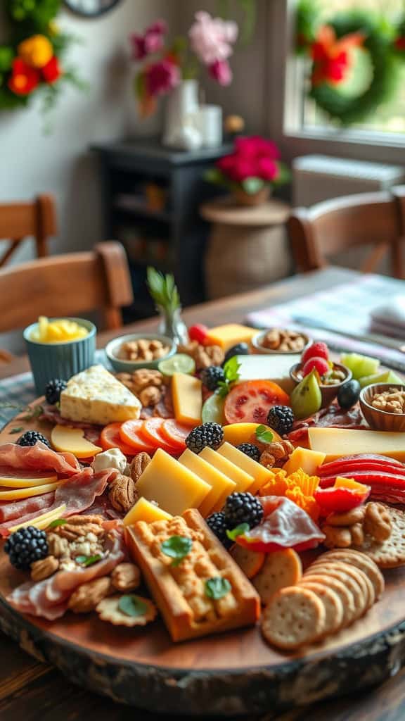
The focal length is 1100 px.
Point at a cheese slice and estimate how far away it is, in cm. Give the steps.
Position in the image: (98, 398)
Endpoints: (61, 393), (141, 405)
Span in pixels = √((141 - 61)² + (405 - 393)²) = 81 px
Actual span ≈ 8.8 cm
Depth = focal length × actual span / span in pixels = 1100 × 8.8 / 81 = 119.5 cm
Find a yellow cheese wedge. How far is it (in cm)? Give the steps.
Position in the image: (171, 484)
Endpoints: (144, 470), (202, 501)
Span in pixels = √((202 - 144)² + (501 - 470)²) = 66 px
Actual span ≈ 6.2 cm
Depth = focal length × actual span / span in pixels = 1100 × 6.2 / 66 = 103.3 cm
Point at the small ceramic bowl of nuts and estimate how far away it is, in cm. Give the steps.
Position in the image: (138, 351)
Endpoints: (107, 356), (175, 346)
Span in pixels = √((175 - 107)² + (356 - 346)²) = 69 px
Actual span ≈ 8.3 cm
Depth = focal length × actual span / span in pixels = 1100 × 8.3 / 69 = 132.3 cm
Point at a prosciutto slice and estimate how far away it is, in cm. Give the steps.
Position in the image: (64, 583)
Endpoints: (20, 610), (123, 547)
Span in pixels = √((123 - 20)² + (610 - 547)²) = 121 px
Actual span ≈ 10.5 cm
Depth = focal length × actual span / span in pixels = 1100 × 10.5 / 121 = 95.5 cm
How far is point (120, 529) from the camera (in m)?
1.01
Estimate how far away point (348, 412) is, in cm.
120.9
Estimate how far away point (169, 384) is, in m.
1.28
